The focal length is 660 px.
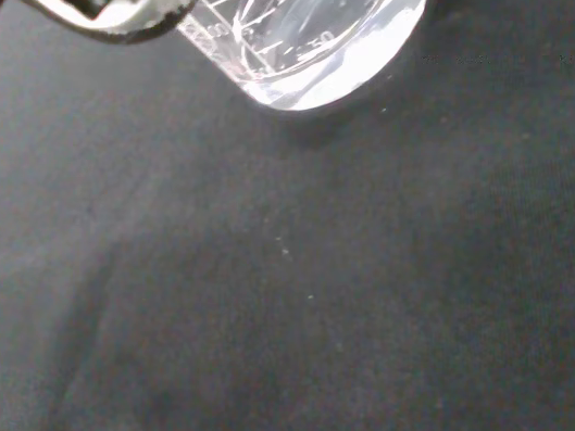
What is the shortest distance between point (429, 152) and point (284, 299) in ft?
0.162

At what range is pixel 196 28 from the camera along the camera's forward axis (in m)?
0.176

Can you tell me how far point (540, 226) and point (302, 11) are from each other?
0.087 m

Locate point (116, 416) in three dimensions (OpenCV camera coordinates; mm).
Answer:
(-45, 53, 177)

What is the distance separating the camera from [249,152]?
0.195m

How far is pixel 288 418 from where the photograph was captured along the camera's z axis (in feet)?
0.477

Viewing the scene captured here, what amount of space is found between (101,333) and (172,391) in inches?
1.51

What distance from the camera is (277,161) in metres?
0.186

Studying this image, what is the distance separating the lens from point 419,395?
0.429 feet

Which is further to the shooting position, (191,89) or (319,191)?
(191,89)

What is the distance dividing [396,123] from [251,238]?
48 mm

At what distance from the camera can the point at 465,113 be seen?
15.7cm

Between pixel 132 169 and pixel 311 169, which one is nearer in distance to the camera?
pixel 311 169

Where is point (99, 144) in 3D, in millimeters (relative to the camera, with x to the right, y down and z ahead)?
(-70, -26, 249)

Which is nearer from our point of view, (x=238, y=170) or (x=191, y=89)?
(x=238, y=170)

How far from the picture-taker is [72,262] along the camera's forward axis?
0.223 m

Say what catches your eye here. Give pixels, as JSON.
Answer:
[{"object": "beaker", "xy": [313, 27]}]

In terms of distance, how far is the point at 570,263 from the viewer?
126 mm
